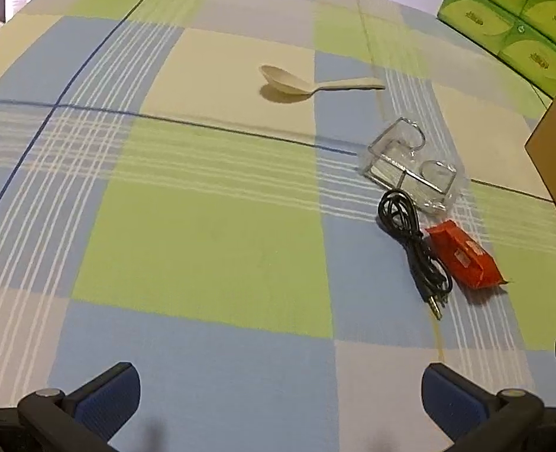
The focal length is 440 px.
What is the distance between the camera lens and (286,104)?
388 millimetres

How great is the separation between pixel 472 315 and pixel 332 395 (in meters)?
0.123

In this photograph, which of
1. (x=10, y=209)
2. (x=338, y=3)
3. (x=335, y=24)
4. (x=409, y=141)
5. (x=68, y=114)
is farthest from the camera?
(x=338, y=3)

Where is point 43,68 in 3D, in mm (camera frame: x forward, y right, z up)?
(355, -219, 152)

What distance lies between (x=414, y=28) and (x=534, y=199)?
14.31 inches

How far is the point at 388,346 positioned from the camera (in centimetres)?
24.7

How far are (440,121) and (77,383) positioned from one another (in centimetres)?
41.4

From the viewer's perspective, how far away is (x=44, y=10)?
42.8cm

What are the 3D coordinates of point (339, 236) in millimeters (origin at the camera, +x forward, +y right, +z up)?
(297, 41, -7)

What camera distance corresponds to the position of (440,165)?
38.2 centimetres

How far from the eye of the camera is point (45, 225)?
0.817 ft

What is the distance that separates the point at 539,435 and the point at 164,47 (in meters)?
0.442

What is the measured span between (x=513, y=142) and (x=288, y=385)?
1.331 ft

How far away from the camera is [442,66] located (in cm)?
54.2

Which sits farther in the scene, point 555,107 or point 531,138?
point 531,138

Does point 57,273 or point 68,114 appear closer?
point 57,273

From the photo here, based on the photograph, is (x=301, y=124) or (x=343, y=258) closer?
(x=343, y=258)

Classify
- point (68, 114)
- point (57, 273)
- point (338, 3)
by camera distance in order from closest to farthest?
point (57, 273) → point (68, 114) → point (338, 3)

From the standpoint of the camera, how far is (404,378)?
0.770 feet

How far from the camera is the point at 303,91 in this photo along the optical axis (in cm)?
39.7

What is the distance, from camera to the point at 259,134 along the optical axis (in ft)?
1.154

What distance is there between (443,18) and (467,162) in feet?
1.396

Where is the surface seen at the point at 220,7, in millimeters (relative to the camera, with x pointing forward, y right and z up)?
(504, -72, 275)
